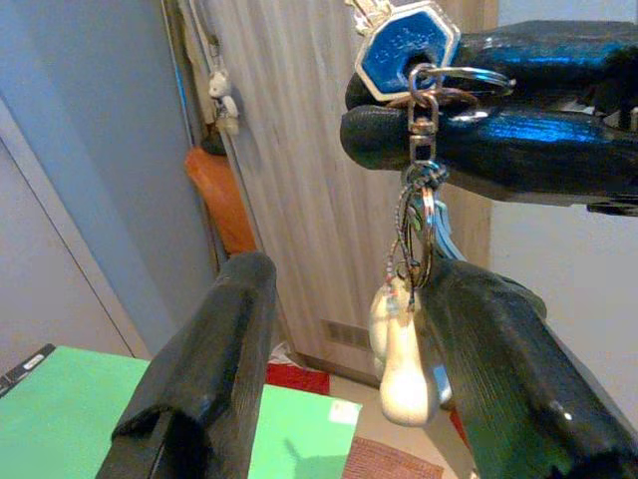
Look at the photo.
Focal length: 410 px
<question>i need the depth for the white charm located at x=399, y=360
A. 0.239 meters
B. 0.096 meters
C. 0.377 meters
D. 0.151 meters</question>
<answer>B</answer>
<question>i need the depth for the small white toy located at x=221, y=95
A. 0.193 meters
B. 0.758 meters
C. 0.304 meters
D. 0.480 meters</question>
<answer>B</answer>
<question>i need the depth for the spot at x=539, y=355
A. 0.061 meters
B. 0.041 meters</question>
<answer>A</answer>
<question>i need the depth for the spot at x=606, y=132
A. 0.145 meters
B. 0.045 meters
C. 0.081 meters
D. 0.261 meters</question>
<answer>C</answer>
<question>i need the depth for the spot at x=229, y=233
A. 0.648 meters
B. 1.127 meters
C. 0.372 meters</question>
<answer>B</answer>
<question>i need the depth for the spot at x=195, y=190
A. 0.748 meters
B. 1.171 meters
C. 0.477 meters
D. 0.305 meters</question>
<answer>B</answer>
